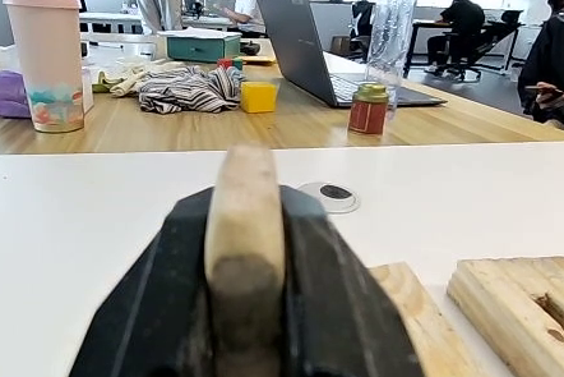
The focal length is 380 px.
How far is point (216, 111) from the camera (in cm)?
52.2
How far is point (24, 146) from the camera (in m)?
0.385
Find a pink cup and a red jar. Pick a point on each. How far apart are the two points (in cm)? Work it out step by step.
Pink cup: at (47, 53), depth ≈ 39.1 cm
Red jar: at (369, 107), depth ≈ 45.9 cm
Difference across the image ≈ 35.2 cm
Depth difference = 45.9 − 39.1 = 6.8 cm
Distance = √(difference across the image² + depth difference²) = √(35.2² + 6.8²) = 35.9 cm
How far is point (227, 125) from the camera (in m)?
0.475
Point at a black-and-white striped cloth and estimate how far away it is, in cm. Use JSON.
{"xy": [189, 90], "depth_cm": 55.4}
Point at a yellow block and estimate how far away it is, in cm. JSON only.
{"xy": [259, 97], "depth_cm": 53.4}
